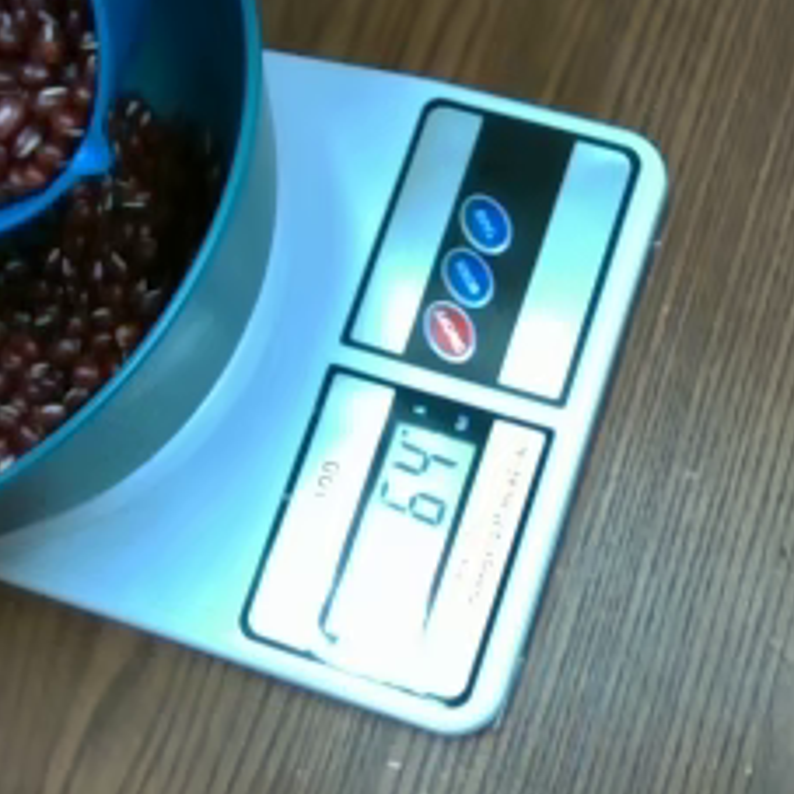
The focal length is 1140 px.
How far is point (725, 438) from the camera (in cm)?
27.0
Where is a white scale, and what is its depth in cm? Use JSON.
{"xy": [323, 540], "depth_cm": 26.4}
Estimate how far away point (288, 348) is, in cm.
27.5
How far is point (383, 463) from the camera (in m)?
0.266
